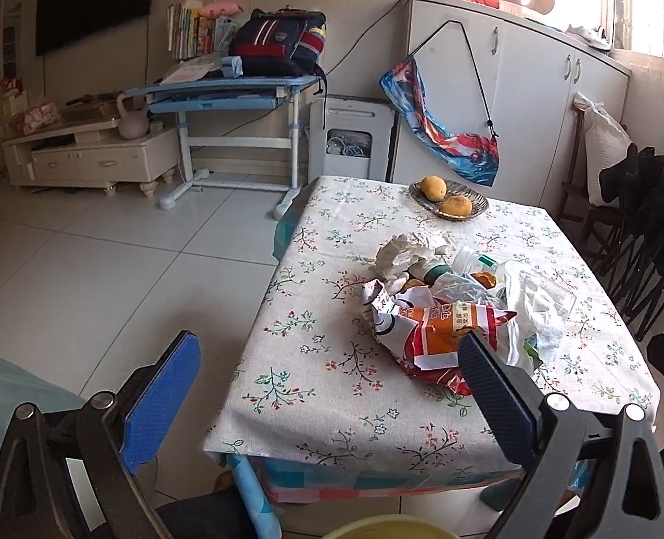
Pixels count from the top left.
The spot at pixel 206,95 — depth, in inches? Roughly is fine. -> 40 inches.
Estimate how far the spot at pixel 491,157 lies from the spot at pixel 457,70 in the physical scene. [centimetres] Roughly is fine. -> 40 centimetres.
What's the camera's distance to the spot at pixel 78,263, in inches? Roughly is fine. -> 39 inches.
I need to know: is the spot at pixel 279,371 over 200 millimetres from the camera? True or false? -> True.
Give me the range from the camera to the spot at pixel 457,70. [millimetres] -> 1044 millimetres.
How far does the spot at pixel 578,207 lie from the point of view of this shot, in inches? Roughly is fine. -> 48 inches.
